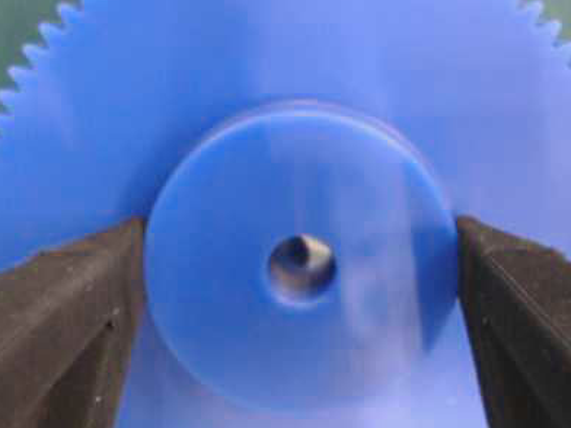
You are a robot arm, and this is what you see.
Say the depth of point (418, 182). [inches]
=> Approx. 6.1 inches.
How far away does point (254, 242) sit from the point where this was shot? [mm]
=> Approx. 161 millimetres.
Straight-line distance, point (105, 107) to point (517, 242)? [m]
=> Approx. 0.076 metres.
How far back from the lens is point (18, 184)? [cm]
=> Approx. 17.1 centimetres.
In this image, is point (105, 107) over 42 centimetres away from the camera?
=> No.
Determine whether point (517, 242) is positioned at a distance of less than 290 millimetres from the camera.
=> Yes.
